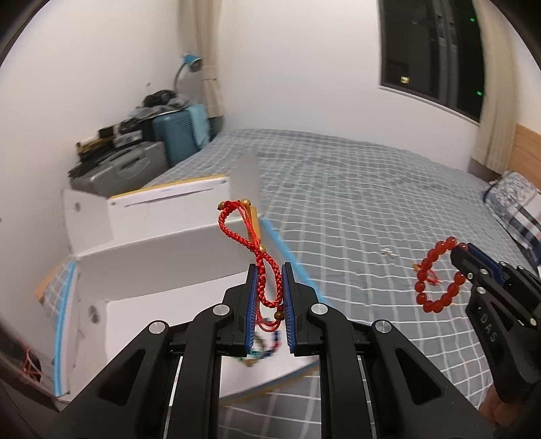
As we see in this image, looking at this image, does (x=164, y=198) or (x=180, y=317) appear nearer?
(x=180, y=317)

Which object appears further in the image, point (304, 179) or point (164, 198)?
point (304, 179)

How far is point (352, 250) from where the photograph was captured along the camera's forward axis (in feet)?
1.47

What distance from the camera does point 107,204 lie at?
42.0 centimetres

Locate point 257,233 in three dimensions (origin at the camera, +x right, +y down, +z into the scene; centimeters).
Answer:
(-0.8, 0.7, 13.2)

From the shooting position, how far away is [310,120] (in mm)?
1112

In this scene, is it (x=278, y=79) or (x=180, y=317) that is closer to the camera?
(x=180, y=317)

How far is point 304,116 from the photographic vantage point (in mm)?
1110

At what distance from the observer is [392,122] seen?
968 millimetres

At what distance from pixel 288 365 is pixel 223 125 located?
1.37m

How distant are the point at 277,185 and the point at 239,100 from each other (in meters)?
0.78

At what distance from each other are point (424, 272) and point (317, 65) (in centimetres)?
120.1

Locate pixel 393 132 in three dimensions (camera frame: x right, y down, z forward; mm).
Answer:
(740, -536, 996)

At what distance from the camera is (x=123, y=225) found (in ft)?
1.45

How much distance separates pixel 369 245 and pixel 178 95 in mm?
1170

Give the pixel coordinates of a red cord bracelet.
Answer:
(252, 236)

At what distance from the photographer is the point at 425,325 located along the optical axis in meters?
0.27

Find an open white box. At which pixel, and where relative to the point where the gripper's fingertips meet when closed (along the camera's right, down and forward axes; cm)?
(162, 257), offset (-17.2, 2.1, 16.9)

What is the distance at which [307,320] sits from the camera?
0.07 meters
